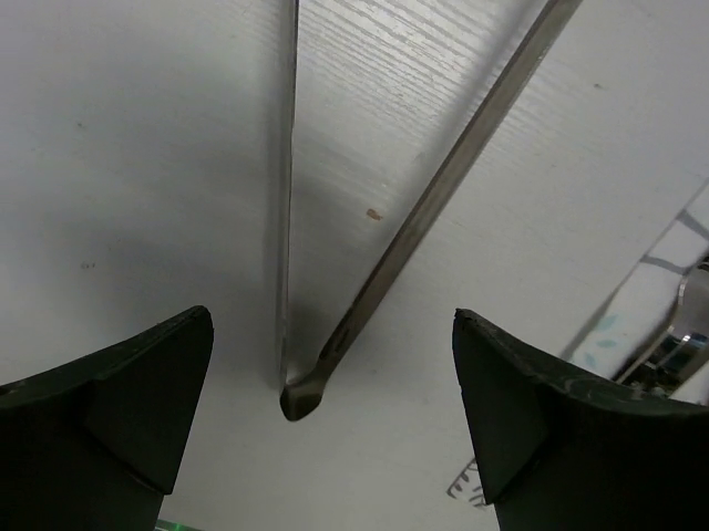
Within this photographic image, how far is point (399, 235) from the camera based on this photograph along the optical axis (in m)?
0.187

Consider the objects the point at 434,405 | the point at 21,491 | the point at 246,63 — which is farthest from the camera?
the point at 434,405

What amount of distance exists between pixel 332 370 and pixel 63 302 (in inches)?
4.86

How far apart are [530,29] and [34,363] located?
25.1 cm

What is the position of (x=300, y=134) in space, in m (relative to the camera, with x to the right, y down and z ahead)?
(-0.017, -0.052, 0.167)

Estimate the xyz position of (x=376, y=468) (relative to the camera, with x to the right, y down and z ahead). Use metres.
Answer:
(0.017, 0.110, 0.240)

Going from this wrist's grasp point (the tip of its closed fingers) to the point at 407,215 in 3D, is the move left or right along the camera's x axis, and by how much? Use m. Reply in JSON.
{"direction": "right", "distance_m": 0.031}

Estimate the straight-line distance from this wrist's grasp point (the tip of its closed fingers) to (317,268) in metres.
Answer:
0.044

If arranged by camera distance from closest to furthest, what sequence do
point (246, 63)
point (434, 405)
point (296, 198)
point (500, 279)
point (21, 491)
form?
point (21, 491), point (246, 63), point (296, 198), point (500, 279), point (434, 405)

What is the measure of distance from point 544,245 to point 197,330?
5.94 inches

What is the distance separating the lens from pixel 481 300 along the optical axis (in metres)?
0.203

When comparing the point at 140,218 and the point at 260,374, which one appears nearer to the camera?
the point at 140,218

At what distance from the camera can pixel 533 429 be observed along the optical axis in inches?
3.29

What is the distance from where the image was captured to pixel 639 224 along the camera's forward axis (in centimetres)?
19.5

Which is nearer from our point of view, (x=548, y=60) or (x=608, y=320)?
(x=548, y=60)

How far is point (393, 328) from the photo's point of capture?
20.5cm

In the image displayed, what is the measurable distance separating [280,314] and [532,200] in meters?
0.121

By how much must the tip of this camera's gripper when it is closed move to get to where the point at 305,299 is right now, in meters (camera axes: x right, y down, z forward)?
(-0.013, -0.004, 0.046)

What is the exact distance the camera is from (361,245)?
187 millimetres

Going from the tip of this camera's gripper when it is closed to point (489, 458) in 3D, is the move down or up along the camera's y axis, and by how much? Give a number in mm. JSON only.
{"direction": "down", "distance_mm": 32}

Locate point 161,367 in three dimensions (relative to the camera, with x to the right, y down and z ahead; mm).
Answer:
(-47, 25, 111)

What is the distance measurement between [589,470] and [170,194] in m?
0.163

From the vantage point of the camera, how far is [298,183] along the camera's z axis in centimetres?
17.5

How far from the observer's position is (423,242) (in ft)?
0.621

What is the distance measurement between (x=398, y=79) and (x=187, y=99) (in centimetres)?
7.8

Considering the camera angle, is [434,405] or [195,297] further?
[434,405]

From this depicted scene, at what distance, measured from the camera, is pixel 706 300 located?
8.08 inches
